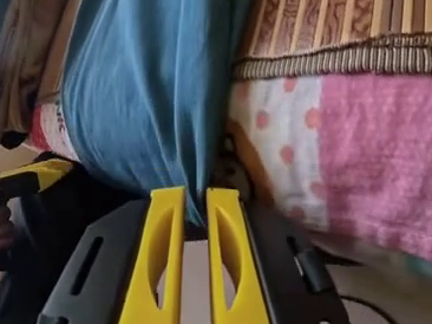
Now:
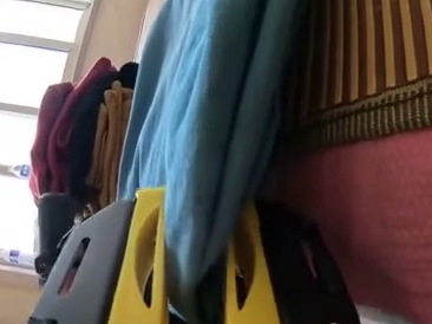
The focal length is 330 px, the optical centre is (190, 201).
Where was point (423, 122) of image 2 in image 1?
out of view
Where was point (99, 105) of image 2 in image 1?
out of view
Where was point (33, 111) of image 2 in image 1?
out of view
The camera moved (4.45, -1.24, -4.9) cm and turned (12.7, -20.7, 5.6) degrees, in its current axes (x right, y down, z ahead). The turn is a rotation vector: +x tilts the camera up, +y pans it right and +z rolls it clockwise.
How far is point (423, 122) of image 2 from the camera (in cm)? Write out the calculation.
Same point in image 1: out of view, so can't triangulate
Depth ≈ 7.8 cm
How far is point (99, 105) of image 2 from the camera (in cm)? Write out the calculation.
Same point in image 1: out of view, so can't triangulate
Depth ≈ 63.7 cm
